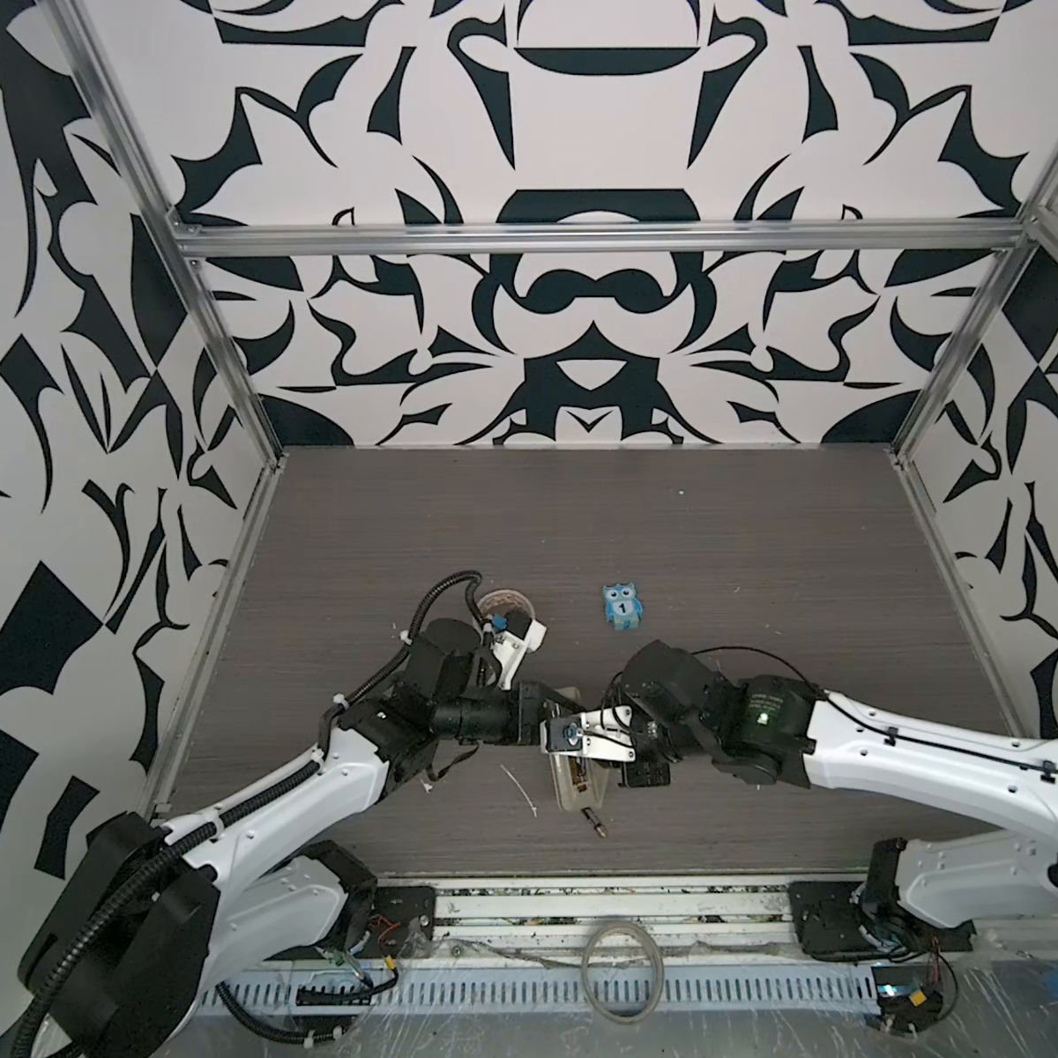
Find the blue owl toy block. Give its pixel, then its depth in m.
(622, 603), 1.004 m
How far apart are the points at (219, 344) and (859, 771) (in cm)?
106.1
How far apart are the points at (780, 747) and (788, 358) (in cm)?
79.1
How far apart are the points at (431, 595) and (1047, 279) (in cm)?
89.9
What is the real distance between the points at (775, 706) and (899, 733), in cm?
9.3
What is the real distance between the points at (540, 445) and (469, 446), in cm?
13.3
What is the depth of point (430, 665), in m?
0.637
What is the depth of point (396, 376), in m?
1.140
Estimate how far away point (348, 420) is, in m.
1.223
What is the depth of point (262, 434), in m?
1.207
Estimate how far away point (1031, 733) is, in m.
0.949
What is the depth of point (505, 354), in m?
1.125
